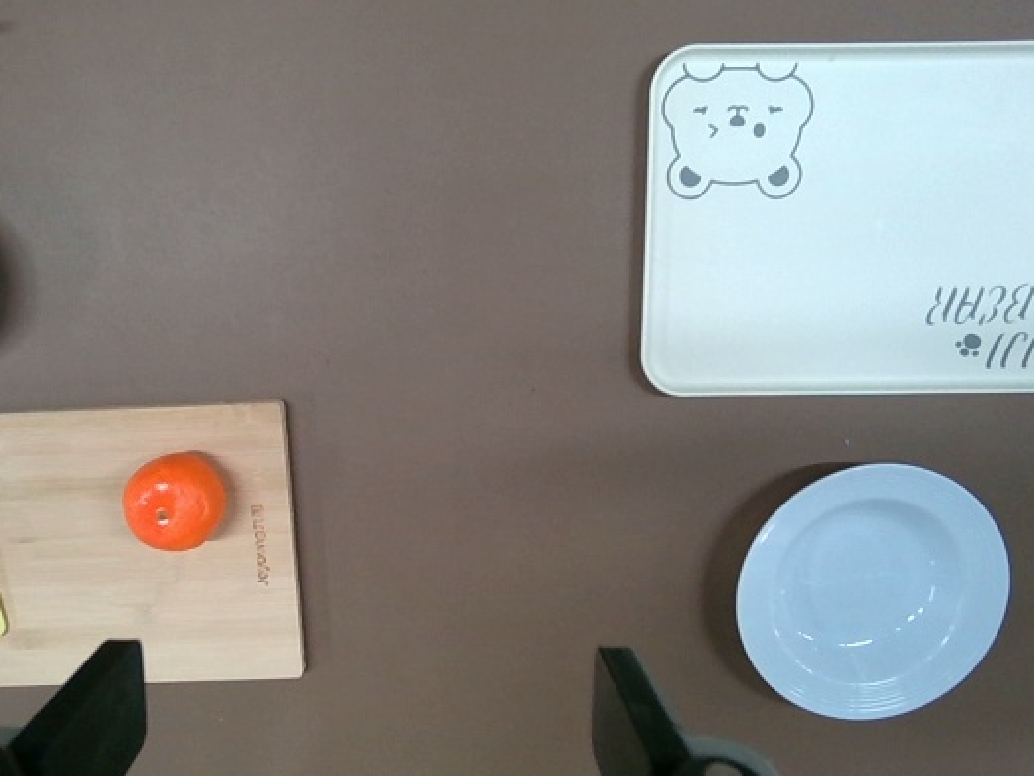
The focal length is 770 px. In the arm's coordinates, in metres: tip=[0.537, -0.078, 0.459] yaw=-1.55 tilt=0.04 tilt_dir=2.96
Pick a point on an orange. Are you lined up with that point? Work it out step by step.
Orange: at (176, 502)
Going straight down, the gripper lands at: (411, 403)
Error right in the image ≈ -0.174 m
Error up in the image ≈ -0.062 m
Image right, in the arm's axes = (cos(yaw), sin(yaw)) = (cos(-1.55), sin(-1.55)) = (0.021, -1.000)
Image up, in the arm's axes = (-sin(yaw), cos(yaw)) = (1.000, 0.021)
Move = error right · image right + error up · image up = -0.174 · (0.021, -1.000) + (-0.062) · (1.000, 0.021) = (-0.066, 0.173) m
Goal = tip + move = (0.537, -0.078) + (-0.066, 0.173) = (0.471, 0.095) m
Length of the move = √((-0.066)² + 0.173²) = 0.185 m
Lined up (within 0.02 m)? 0.185 ≥ 0.02, so no
